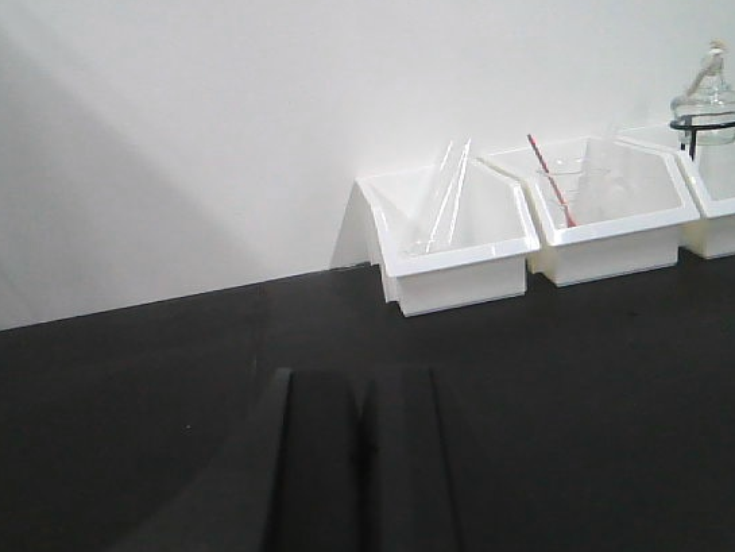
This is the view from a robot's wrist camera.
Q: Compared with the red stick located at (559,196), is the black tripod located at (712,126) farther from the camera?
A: Nope.
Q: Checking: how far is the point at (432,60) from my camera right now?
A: Approximately 812 mm.
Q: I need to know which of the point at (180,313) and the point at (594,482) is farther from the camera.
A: The point at (180,313).
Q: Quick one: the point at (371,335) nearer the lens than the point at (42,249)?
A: Yep.
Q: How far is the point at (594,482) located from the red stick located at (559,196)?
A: Approximately 485 mm.
